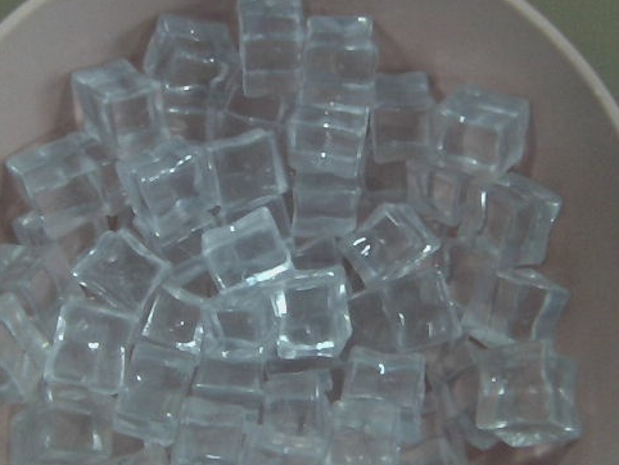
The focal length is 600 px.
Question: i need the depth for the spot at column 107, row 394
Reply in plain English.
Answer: 17.4 cm from the camera.

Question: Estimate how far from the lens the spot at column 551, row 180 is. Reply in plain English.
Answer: 18.7 cm.

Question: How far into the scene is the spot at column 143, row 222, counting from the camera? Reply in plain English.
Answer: That's 18.8 cm.

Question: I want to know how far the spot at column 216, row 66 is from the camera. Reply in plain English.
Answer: It's 19.3 cm away.

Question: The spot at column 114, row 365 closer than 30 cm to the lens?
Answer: yes

